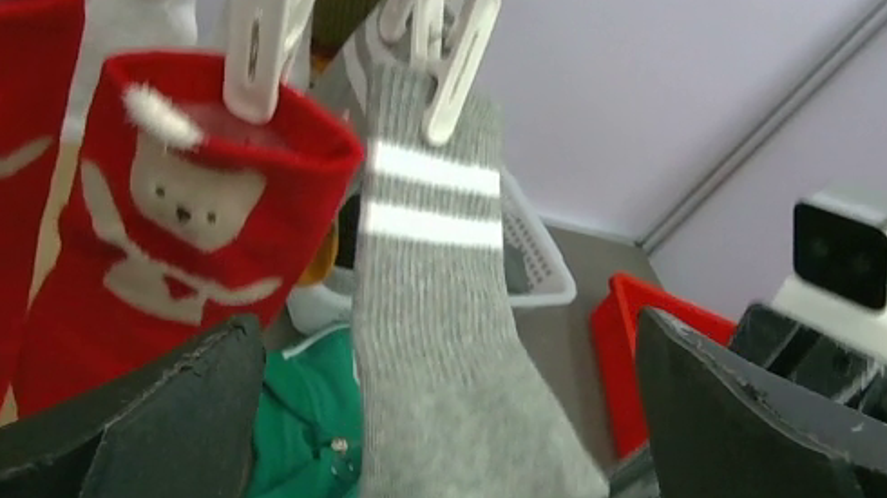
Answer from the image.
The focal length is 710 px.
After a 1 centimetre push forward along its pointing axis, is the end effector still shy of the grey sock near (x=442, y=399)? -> yes
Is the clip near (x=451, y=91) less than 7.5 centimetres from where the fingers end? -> no
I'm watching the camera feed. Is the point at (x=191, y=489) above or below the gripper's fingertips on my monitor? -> below
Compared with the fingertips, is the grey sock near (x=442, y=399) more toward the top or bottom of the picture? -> bottom
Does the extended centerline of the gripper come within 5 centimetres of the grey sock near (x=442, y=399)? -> no
